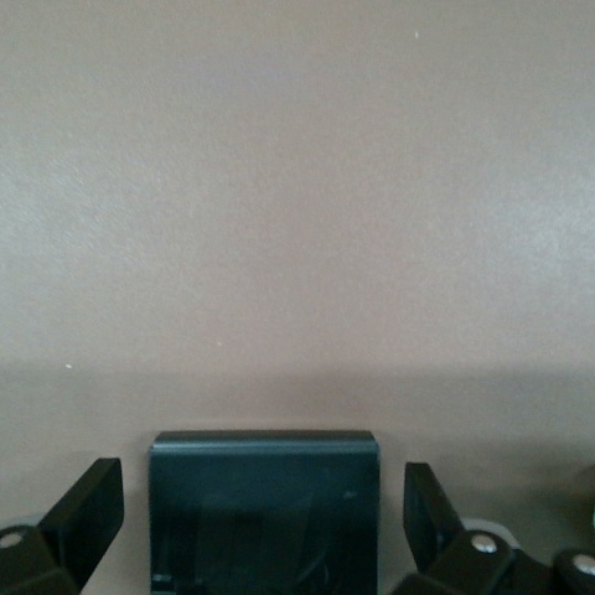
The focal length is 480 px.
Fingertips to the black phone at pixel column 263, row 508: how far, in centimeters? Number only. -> 1.5
